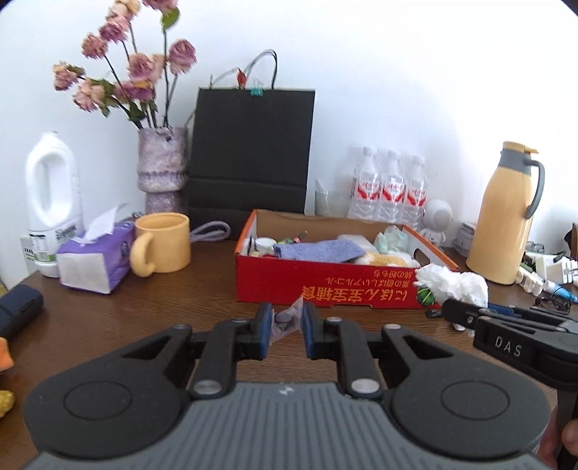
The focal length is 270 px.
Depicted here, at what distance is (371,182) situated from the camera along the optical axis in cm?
59.5

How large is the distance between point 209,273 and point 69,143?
2.401 feet

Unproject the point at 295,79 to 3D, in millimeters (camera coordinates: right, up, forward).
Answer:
(20, 392, 568)

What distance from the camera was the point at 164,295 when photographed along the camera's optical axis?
14.00 inches

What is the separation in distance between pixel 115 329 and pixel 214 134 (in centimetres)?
42.3

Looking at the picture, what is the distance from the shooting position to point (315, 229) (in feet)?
1.852

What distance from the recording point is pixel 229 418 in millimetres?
48

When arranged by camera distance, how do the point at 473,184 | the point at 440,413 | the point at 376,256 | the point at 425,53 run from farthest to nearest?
the point at 473,184 → the point at 425,53 → the point at 376,256 → the point at 440,413

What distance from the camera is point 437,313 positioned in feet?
1.173

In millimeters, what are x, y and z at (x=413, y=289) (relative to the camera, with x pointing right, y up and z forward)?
(183, -68, 358)

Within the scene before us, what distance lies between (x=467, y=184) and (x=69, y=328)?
0.912 metres

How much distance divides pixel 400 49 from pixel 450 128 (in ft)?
0.806

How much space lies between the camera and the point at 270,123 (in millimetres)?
511

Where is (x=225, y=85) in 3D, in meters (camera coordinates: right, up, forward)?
(-0.145, 0.364, 0.542)

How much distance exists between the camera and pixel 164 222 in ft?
1.525

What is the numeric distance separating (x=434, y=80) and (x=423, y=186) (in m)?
0.296

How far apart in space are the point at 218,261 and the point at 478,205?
2.355 feet

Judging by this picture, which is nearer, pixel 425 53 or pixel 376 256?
pixel 376 256

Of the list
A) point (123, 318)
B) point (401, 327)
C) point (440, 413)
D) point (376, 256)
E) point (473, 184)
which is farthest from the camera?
point (473, 184)

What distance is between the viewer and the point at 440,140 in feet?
1.945

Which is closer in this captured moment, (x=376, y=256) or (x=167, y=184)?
(x=376, y=256)

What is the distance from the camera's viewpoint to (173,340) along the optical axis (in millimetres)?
82

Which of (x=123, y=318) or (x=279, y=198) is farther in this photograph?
(x=279, y=198)
